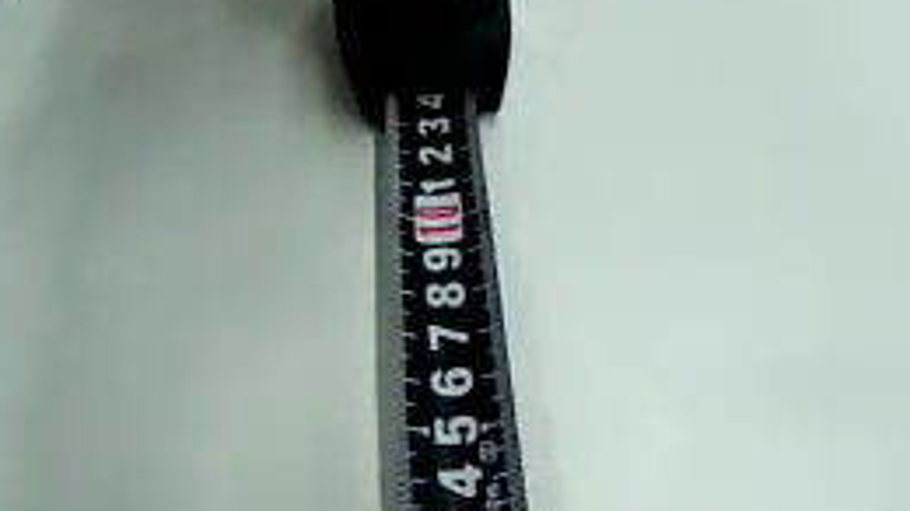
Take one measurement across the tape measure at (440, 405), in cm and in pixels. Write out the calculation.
True span ≈ 2.4 cm
Edges: (384, 413), (509, 397)
Span in pixels = √((509 - 384)² + (413 - 397)²) = 126 px
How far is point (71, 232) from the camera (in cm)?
18.4
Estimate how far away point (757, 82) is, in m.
0.206
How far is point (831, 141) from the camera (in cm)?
19.1
